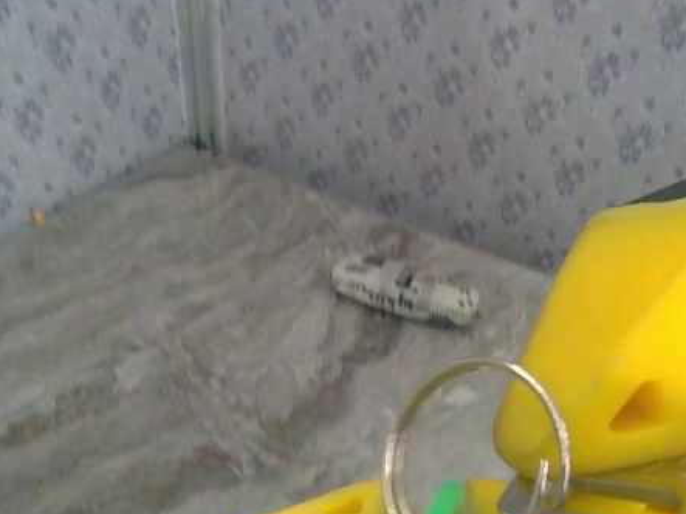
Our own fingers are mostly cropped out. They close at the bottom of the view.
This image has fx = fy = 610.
how far to strafe and how far to raise or lower to aim at the silver key at 651,508
Use cm.
2.2 right, 2.4 up
please estimate depth for the silver key at 651,508
Use cm. Digits only.
6.2
